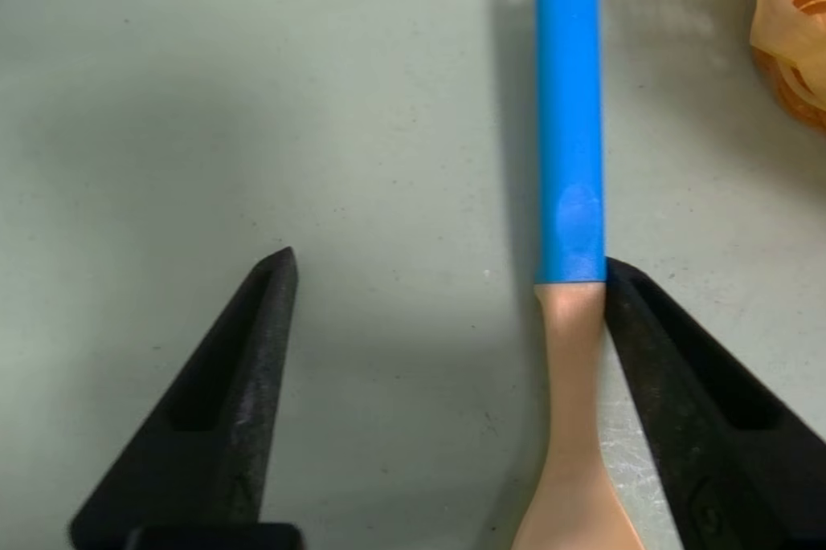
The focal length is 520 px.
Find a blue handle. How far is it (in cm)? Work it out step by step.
Position in the image: (569, 201)
Opposite edges: (538, 141), (602, 141)
Size in pixels = 602 - 538 = 64 px
Actual size: about 1.3 cm
Depth = focal length * actual size / size in pixels = 520 * 1.3 / 64 = 10.6 cm
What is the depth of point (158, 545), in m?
0.058
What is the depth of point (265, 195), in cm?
12.2
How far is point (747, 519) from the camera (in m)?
0.066
